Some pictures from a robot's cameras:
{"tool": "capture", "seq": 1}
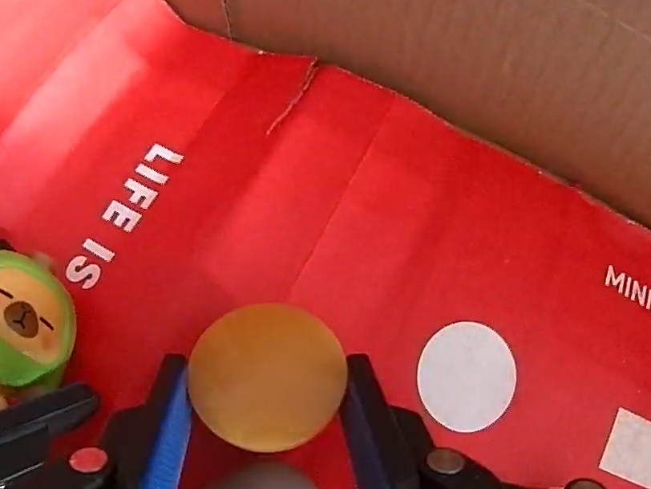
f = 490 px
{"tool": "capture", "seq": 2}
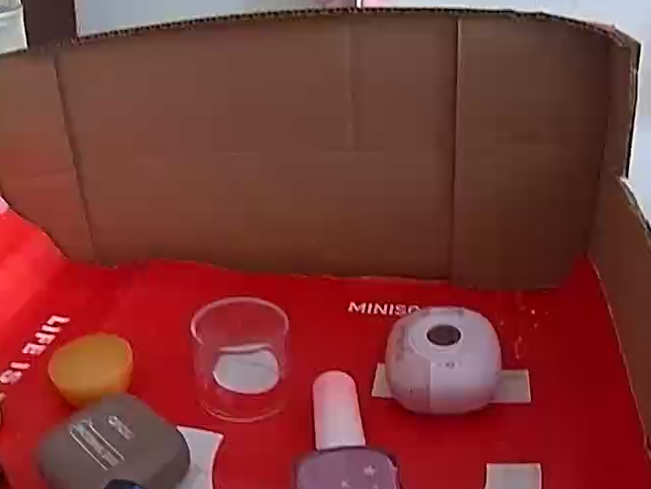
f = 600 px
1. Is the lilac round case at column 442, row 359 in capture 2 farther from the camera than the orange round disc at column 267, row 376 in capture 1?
Yes.
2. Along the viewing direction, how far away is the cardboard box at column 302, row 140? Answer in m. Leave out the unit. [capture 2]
0.279
